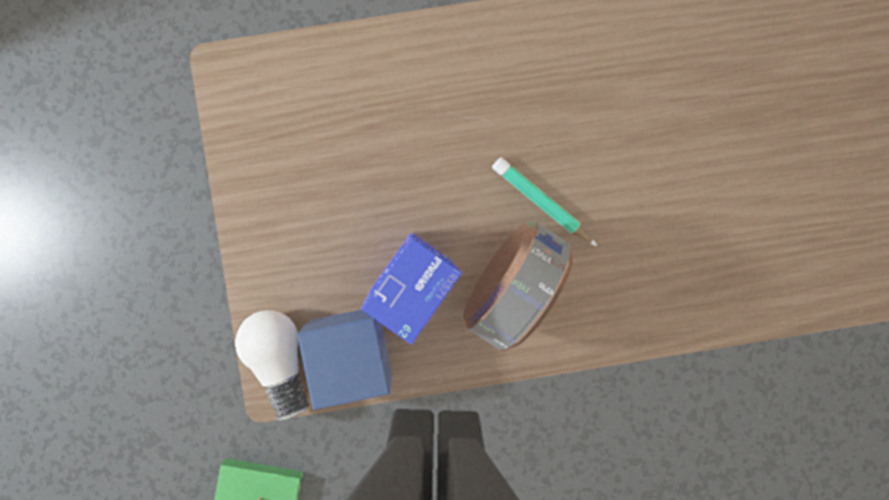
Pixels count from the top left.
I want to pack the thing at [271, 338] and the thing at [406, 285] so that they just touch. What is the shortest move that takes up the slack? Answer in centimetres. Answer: 5.9
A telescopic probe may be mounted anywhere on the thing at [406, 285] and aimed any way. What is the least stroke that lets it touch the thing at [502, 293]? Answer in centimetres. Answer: 2.5
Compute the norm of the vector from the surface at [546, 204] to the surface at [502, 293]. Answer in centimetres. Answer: 10.2
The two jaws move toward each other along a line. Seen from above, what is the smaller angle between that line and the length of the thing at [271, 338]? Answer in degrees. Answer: 69
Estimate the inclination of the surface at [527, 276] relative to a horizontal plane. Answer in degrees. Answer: 11
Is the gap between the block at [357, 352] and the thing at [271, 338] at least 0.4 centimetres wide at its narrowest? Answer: yes
